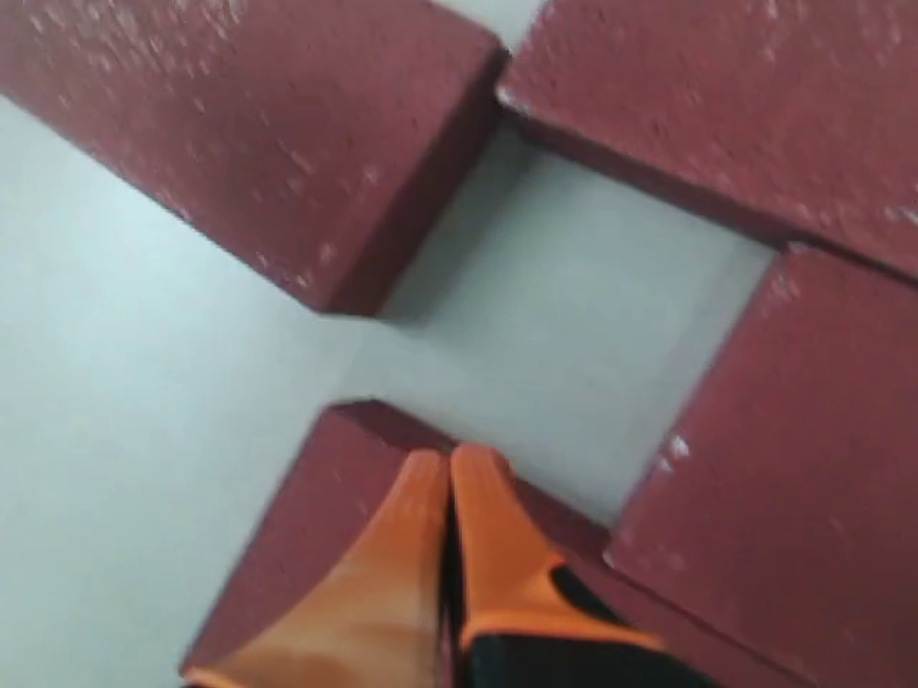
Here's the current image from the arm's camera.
<question>Relative to the gripper, is the loose brick seen at (273, 129) on the left? Return JSON.</question>
<answer>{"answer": true}</answer>
<question>in gripper frame, up/down to the loose brick seen at (273, 129) in centimeters? Return JSON. Use signs: + is up.</question>
<answer>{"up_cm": 4.6}</answer>
